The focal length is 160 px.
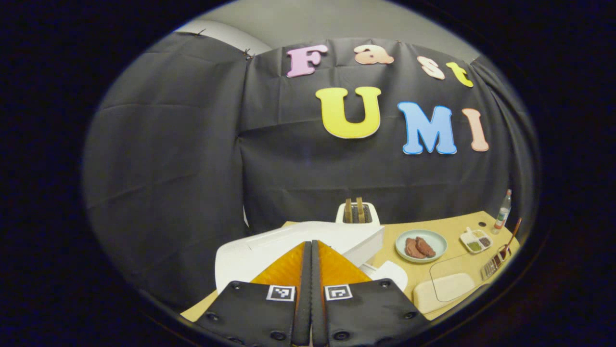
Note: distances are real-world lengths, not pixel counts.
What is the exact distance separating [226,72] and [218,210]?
3.399ft

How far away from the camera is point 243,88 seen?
89.1 centimetres

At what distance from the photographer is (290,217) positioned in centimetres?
87.0

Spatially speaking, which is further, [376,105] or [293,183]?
[293,183]

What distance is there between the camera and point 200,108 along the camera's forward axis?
2.033ft

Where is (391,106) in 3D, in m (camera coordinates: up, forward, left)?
(0.402, 0.635, -0.422)

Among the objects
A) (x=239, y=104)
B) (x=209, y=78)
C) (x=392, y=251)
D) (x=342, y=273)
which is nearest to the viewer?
(x=342, y=273)

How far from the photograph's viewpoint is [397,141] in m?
0.657

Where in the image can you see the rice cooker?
(269,250)

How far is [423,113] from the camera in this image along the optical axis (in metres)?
0.583

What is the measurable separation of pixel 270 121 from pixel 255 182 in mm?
432

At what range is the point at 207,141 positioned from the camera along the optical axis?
2.289 ft

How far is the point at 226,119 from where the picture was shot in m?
0.805

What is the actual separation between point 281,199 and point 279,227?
0.223 m

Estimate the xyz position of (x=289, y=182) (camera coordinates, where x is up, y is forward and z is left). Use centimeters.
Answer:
(-4.8, 83.9, 11.3)

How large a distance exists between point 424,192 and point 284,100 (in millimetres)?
979

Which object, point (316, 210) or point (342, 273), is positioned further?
point (316, 210)

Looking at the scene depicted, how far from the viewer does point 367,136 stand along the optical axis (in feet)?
2.282
